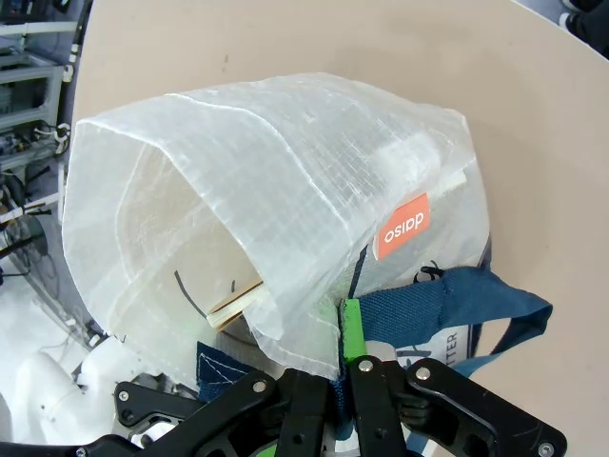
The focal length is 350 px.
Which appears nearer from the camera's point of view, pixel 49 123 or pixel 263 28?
pixel 263 28

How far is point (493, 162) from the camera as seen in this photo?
296mm

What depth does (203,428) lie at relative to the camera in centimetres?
8.0

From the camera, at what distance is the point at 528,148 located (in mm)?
274

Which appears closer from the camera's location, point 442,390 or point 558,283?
point 442,390

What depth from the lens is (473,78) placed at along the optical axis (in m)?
0.279

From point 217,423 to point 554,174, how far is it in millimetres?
345

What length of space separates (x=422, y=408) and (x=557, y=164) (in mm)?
300

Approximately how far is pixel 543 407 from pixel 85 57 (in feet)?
3.083

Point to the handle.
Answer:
[447,305]

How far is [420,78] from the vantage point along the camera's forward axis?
0.992ft

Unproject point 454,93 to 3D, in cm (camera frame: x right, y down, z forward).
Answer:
(15.0, -14.0, 29.2)

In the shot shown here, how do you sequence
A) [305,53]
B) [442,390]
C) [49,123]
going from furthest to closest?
[49,123] > [305,53] > [442,390]

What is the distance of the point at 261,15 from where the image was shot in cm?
35.1

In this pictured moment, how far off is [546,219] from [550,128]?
0.091 m

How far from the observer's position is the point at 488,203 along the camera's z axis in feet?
1.014

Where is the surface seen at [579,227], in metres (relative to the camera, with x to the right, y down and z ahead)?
(0.282, -0.012, 0.269)

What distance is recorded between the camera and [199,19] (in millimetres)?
387
